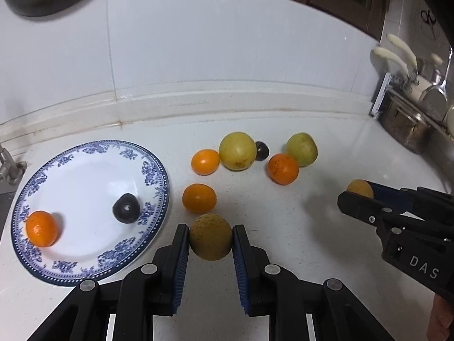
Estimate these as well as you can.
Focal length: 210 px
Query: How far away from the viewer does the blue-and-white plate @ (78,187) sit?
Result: ~23.1 cm.
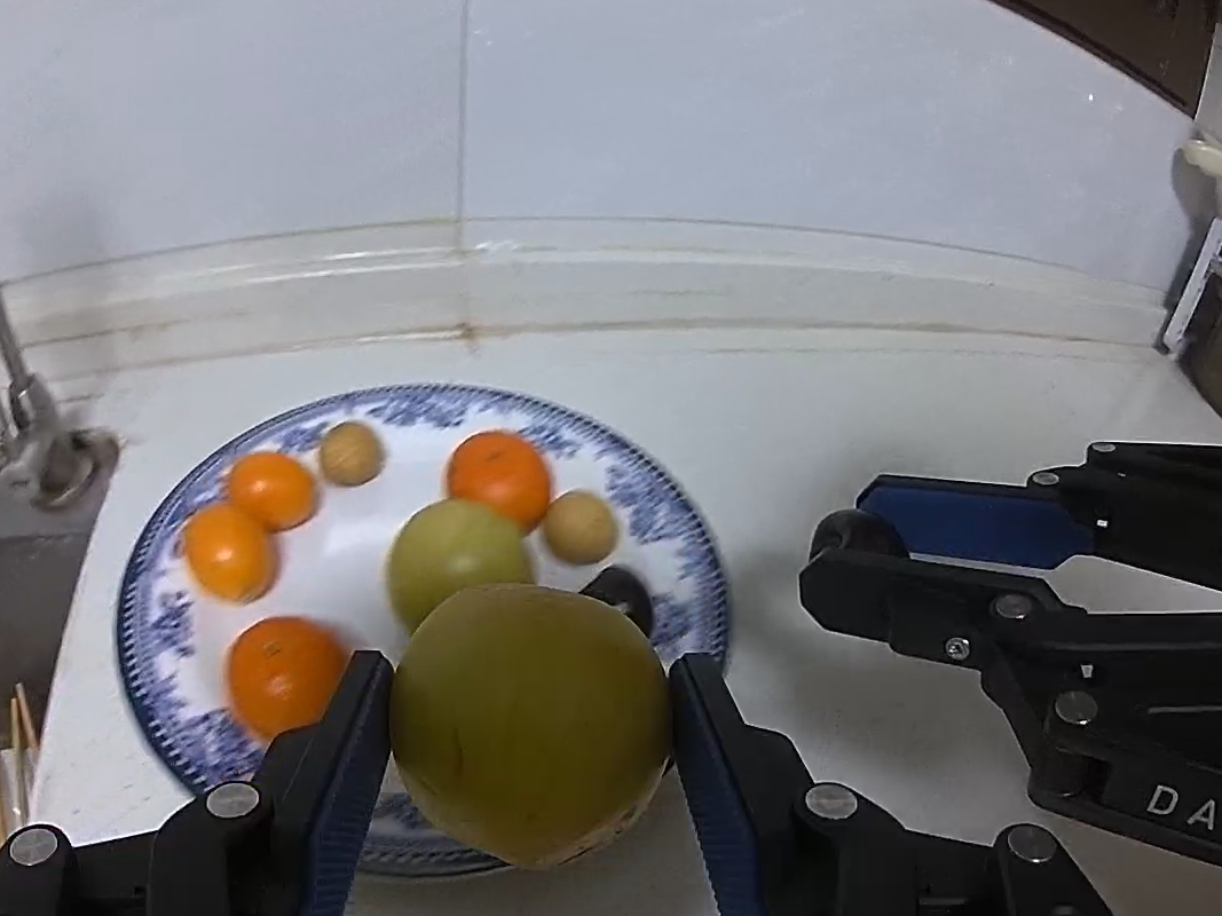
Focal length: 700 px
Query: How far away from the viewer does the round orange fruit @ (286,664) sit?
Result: ~18.7 cm.
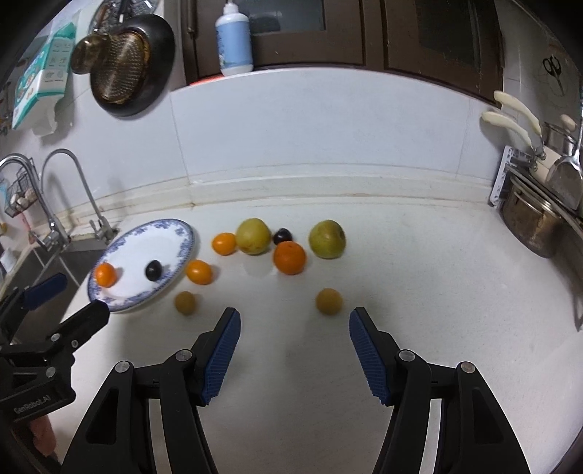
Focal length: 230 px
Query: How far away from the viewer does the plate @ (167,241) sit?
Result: ~34.3 cm.
